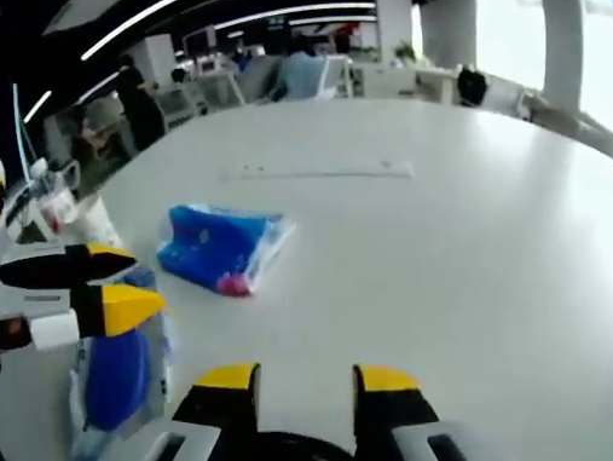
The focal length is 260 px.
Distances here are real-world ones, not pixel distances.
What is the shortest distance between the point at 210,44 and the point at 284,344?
3.49m

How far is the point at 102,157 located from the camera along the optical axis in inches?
113.61

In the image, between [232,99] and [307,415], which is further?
[232,99]

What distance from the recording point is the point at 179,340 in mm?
184

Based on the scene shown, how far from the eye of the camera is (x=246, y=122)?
0.68 meters

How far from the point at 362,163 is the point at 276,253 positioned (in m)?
0.22

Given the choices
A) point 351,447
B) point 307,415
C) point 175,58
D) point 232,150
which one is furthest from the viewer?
point 175,58

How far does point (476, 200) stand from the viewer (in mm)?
290

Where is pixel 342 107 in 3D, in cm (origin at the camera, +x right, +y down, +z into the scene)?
(10.7, -36.8, 69.3)

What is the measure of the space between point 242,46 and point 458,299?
11.519 ft

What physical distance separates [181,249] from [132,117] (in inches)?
129.58

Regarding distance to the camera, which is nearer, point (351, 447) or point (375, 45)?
point (351, 447)

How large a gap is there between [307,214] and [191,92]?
266.7 cm

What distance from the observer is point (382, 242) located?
0.25 metres

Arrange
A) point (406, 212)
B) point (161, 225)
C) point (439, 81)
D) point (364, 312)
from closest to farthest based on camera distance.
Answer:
point (364, 312)
point (406, 212)
point (161, 225)
point (439, 81)

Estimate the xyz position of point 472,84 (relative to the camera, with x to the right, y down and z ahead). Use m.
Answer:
(1.370, -1.257, 1.543)

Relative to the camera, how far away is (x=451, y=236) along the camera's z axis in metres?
0.24

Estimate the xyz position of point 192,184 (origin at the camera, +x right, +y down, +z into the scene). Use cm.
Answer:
(-19.6, -8.3, 40.9)

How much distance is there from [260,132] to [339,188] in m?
0.34

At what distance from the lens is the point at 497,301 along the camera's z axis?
0.17m

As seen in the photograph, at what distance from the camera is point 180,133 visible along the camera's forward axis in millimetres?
754

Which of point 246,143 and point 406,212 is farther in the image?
point 246,143

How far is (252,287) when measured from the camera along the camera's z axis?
213mm
